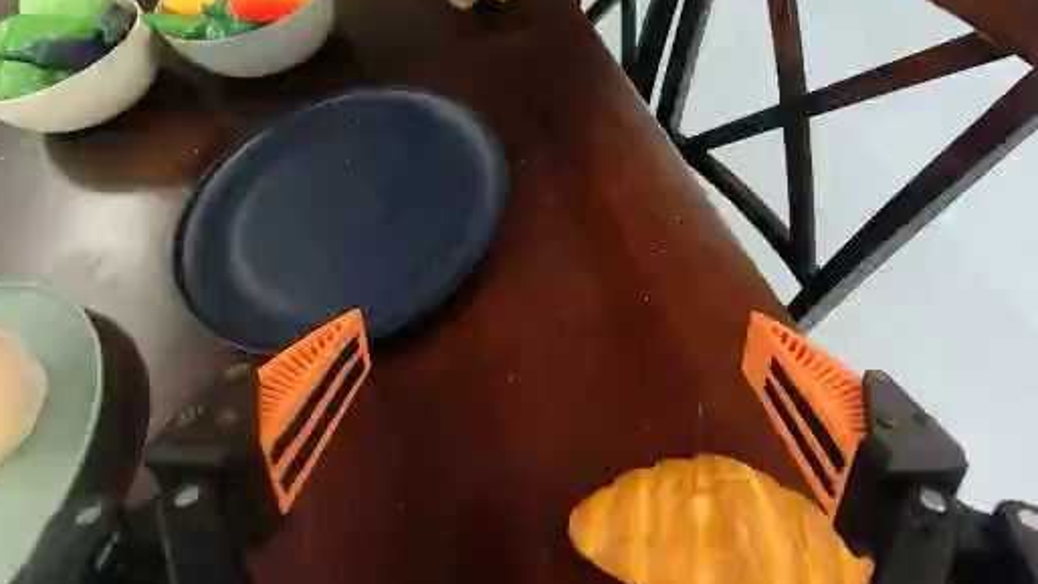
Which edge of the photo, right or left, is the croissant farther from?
left
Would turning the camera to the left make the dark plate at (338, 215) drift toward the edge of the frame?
no
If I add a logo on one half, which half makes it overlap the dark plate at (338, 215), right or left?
left
